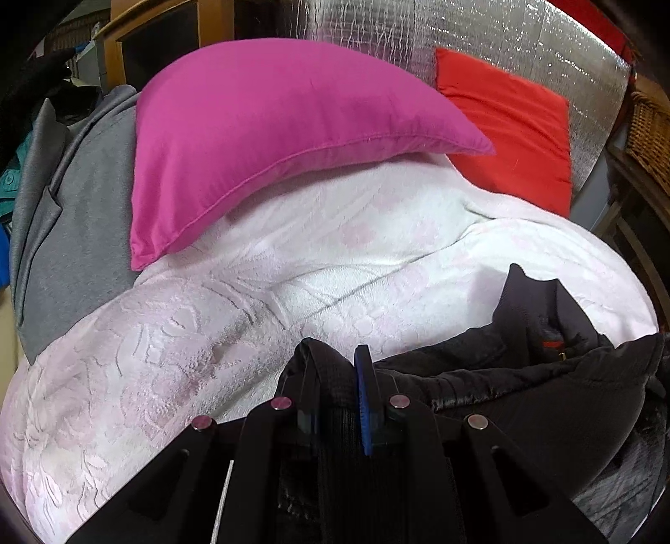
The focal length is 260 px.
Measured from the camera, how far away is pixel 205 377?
0.580 feet

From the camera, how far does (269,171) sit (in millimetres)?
169

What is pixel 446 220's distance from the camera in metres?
0.289

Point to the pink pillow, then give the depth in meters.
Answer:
(272, 126), 0.148 meters

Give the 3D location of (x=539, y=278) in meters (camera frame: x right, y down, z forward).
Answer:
(0.275, -0.012, 0.264)

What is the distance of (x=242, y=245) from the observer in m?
0.274

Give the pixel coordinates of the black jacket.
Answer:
(545,389)

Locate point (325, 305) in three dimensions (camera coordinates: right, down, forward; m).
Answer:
(-0.009, 0.017, 0.235)

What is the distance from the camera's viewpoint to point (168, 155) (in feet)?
0.434

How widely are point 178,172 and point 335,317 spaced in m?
0.172

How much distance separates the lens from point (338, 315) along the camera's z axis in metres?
0.226

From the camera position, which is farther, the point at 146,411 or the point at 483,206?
the point at 483,206

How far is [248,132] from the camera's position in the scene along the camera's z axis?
14.4 centimetres

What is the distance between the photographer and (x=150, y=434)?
13.9cm

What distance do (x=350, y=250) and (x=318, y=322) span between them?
99 mm

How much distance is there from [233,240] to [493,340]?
0.283 meters

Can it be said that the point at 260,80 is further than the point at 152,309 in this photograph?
No

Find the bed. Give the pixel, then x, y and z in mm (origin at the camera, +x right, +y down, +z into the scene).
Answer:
(293, 260), at (-45, -30, 276)

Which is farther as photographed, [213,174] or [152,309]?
[152,309]

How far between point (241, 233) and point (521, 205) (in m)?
0.461
